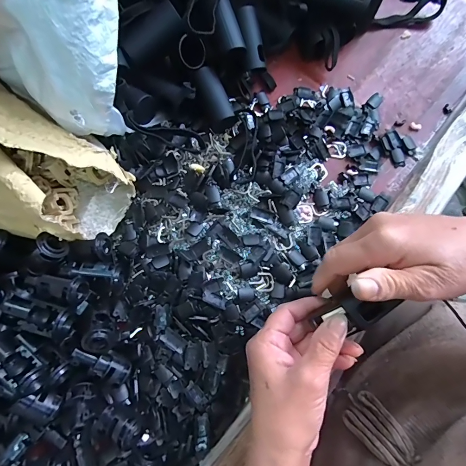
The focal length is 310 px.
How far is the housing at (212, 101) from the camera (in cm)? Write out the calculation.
Opposite edges: (201, 67), (227, 127)
Actual span ≈ 6.9 cm
Span in the image = sqrt((227 - 201)^2 + (127 - 67)^2) = 65 px
Depth = focal length * actual span / span in the image = 310 * 6.9 / 65 = 32.9 cm
